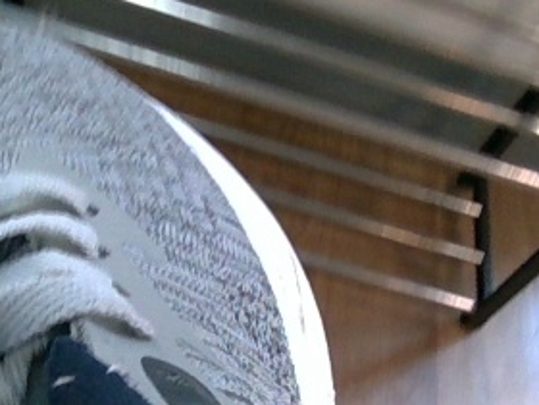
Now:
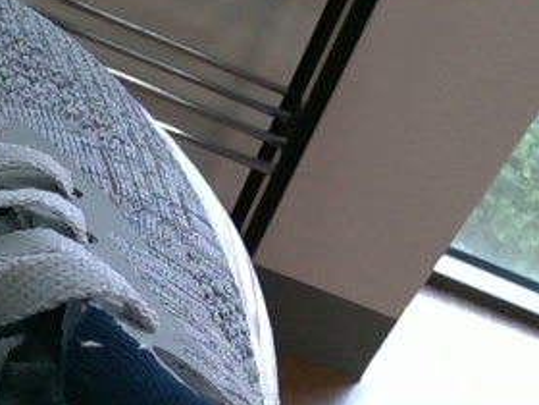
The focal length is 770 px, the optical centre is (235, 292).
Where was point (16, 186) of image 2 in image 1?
moved
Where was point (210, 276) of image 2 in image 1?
moved
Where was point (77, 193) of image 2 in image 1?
moved
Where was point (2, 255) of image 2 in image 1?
moved
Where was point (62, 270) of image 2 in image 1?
moved
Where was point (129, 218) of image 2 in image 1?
moved
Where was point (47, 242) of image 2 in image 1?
moved
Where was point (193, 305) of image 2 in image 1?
moved
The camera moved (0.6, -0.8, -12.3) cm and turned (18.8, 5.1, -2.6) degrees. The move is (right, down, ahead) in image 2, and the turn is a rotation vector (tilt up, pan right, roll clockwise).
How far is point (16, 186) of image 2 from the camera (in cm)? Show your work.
Same point in image 1: it moved, so can't triangulate
Estimated depth ≈ 12.1 cm
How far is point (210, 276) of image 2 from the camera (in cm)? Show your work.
Same point in image 1: it moved, so can't triangulate
Estimated depth ≈ 13.1 cm
